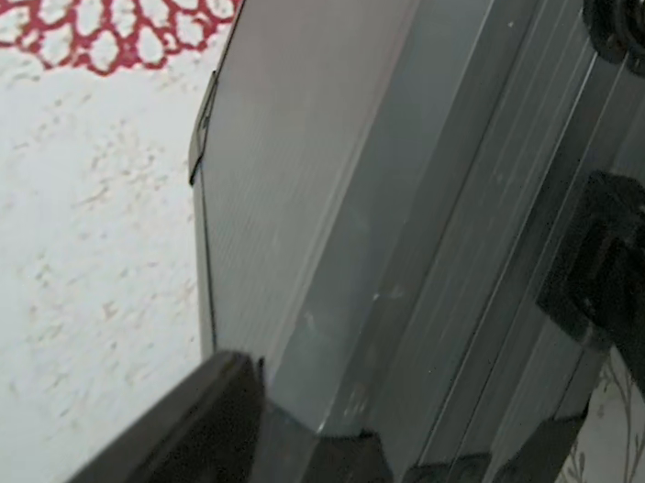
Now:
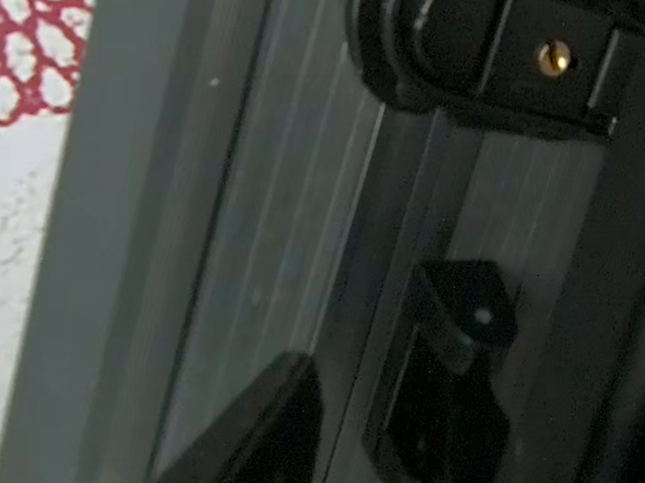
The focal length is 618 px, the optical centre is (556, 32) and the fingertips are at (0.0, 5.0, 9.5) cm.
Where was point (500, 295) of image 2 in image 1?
out of view
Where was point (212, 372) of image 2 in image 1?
[464, 229]
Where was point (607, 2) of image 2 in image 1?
out of view
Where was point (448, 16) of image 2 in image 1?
out of view
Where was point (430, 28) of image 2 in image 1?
out of view
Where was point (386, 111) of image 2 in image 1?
[597, 59]
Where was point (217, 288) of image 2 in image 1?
[481, 168]
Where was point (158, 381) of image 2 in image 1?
[436, 229]
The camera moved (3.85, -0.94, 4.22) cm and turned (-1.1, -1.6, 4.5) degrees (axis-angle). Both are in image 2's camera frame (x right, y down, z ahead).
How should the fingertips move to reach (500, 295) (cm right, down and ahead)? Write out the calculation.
Same point in image 1: out of view, so can't triangulate
Depth by eye ≈ 11.9 cm
Right of the camera ≈ -1.1 cm
Down from the camera ≈ 4.7 cm
From the fingertips = (right, down, depth) - fingertips = (-1.1, 4.7, 11.9) - (0.0, 5.0, 9.5) = (-1.1, -0.3, 2.4) cm
Between the fingers? no
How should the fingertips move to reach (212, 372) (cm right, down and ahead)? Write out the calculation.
Same point in image 1: (464, 229)
Lens distortion: small
With the camera's turn undone = (464, 229) rotated by (1.1, 1.6, -4.5) degrees = (497, 221)
Shift in x = 497 - 212 = 285 px
Pixels from centre = 497 - 556 = -59 px
Depth = (focal length · move right - pixels from centre · move ahead) / shift = (618 · 3.85 - (-59) · 4.22) / 285 = (2379.3 - (-248.98)) / 285 = 2628.28 / 285 = 9.2 cm
Right of the camera ≈ -5.1 cm
Down from the camera ≈ 4.8 cm
From the fingertips = (right, down, depth) - fingertips = (-5.1, 4.8, 9.2) - (0.0, 5.0, 9.5) = (-5.1, -0.2, -0.3) cm
Between the fingers? no
